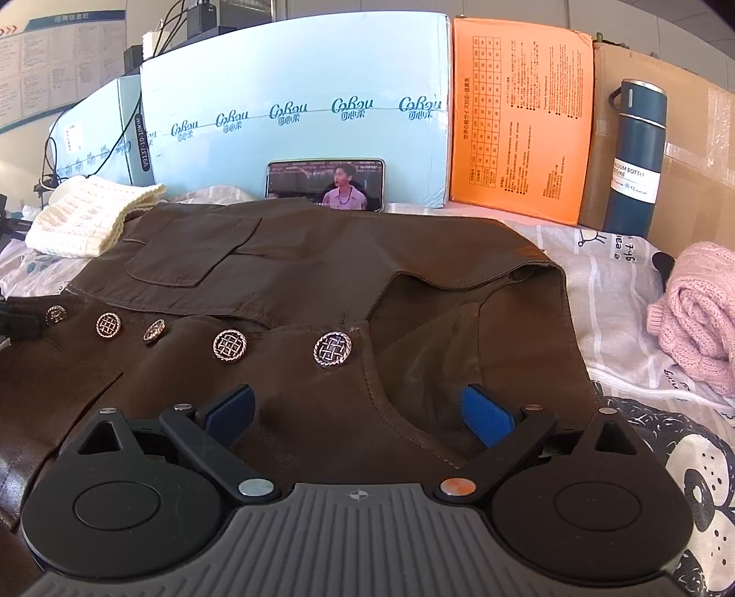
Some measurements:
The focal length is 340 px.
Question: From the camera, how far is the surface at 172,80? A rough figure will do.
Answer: About 38 cm.

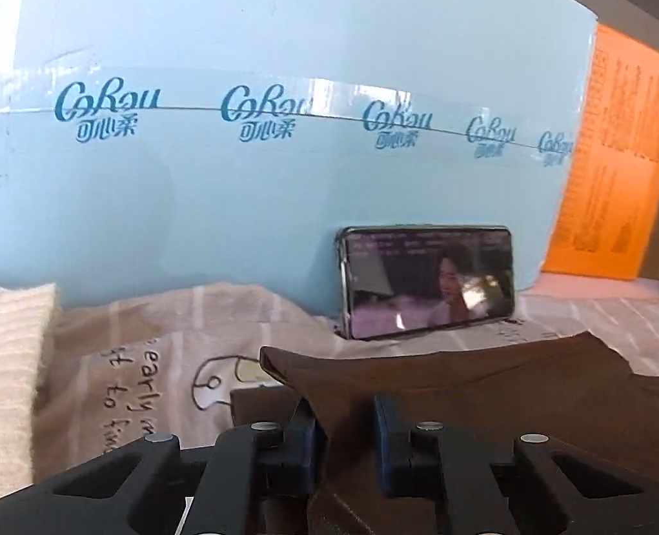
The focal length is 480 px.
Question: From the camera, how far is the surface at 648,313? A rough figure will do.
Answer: About 40 cm.

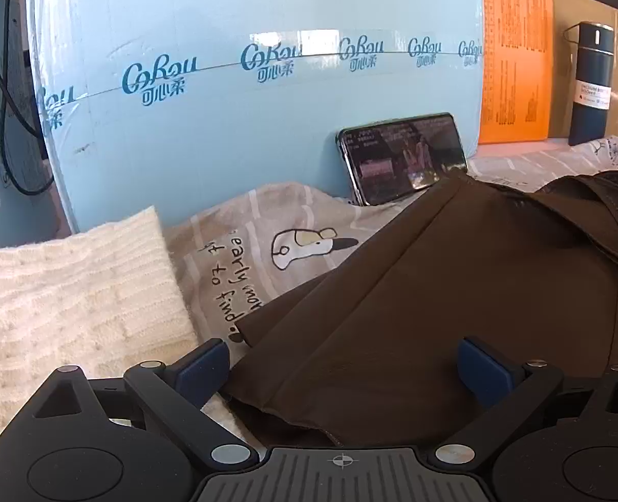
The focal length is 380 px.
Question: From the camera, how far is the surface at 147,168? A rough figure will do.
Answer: About 24 cm.

